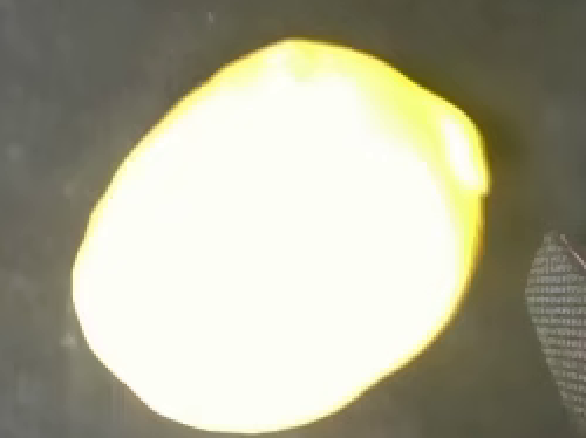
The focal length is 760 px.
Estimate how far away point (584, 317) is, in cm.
11.0
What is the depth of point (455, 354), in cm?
18.2
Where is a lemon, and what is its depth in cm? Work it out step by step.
Pixel: (277, 235)
Edges: (135, 391), (433, 93)
Apparent size = √((433 - 135)² + (391 - 93)²) = 421 px
Physical size ≈ 7.5 cm
Distance from the camera = focal length × physical size / apparent size = 760 × 7.5 / 421 = 13.5 cm
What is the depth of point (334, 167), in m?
0.121
